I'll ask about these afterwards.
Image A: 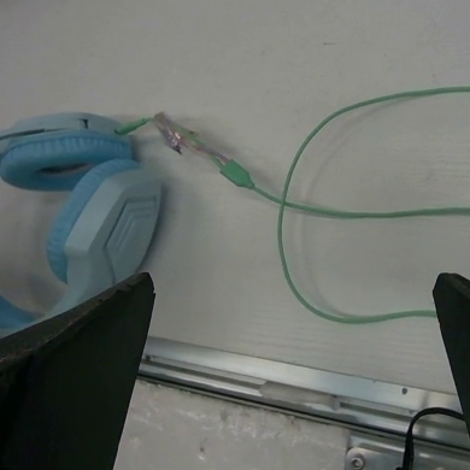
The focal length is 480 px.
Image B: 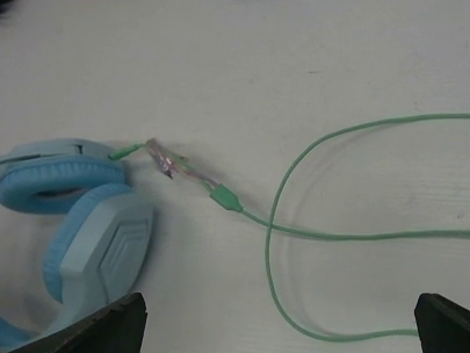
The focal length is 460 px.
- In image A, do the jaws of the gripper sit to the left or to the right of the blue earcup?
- Right.
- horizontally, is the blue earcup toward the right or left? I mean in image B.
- Left.
